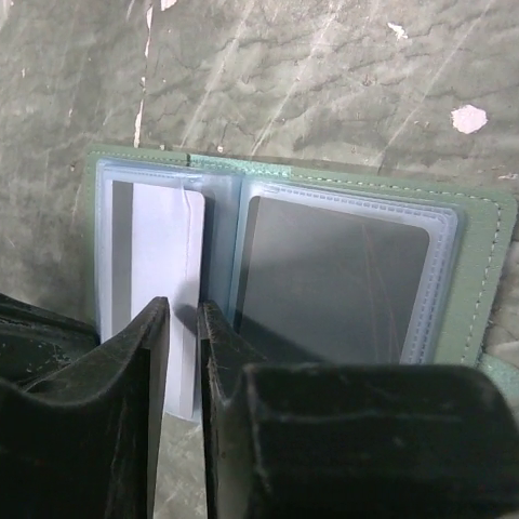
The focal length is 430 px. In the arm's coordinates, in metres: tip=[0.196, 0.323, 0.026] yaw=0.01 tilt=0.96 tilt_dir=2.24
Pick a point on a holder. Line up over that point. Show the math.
Holder: at (218, 200)
Spot straight below the gripper: (193, 303)
Gap right in the picture ≈ 0.006 m
Gap up in the picture ≈ 0.036 m
Picture right, in the arm's axes = (cos(yaw), sin(yaw)) = (cos(0.01), sin(0.01)) = (1.000, 0.010)
Picture up, in the arm's axes = (-sin(yaw), cos(yaw)) = (-0.010, 1.000)
Move = gap right × picture right + gap up × picture up = 0.006 × (1.000, 0.010) + 0.036 × (-0.010, 1.000) = (0.006, 0.036) m
Target = tip + move = (0.196, 0.323) + (0.006, 0.036) = (0.202, 0.359) m
Length of the move = √(0.006² + 0.036²) = 0.036 m
Lined up before moving (within 0.02 m)? 0.036 ≥ 0.02, so no
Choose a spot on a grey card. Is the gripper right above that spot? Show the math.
Grey card: at (333, 281)
Spot straight below the gripper: (193, 303)
Gap right in the picture ≈ 0.048 m
Gap up in the picture ≈ 0.015 m
Picture right, in the arm's axes = (cos(yaw), sin(yaw)) = (cos(0.01), sin(0.01)) = (1.000, 0.010)
Picture up, in the arm's axes = (-sin(yaw), cos(yaw)) = (-0.010, 1.000)
Move = gap right × picture right + gap up × picture up = 0.048 × (1.000, 0.010) + 0.015 × (-0.010, 1.000) = (0.048, 0.015) m
Target = tip + move = (0.196, 0.323) + (0.048, 0.015) = (0.244, 0.338) m
Length of the move = √(0.048² + 0.015²) = 0.050 m
Lined up (within 0.02 m)? 0.050 ≥ 0.02, so no
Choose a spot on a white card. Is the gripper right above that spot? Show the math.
White card: at (159, 238)
Spot straight below the gripper: (193, 303)
Gap right in the picture ≈ -0.016 m
Gap up in the picture ≈ 0.022 m
Picture right, in the arm's axes = (cos(yaw), sin(yaw)) = (cos(0.01), sin(0.01)) = (1.000, 0.010)
Picture up, in the arm's axes = (-sin(yaw), cos(yaw)) = (-0.010, 1.000)
Move = gap right × picture right + gap up × picture up = -0.016 × (1.000, 0.010) + 0.022 × (-0.010, 1.000) = (-0.016, 0.022) m
Target = tip + move = (0.196, 0.323) + (-0.016, 0.022) = (0.180, 0.345) m
Length of the move = √((-0.016)² + 0.022²) = 0.027 m
Lined up (within 0.02 m)? 0.027 ≥ 0.02, so no
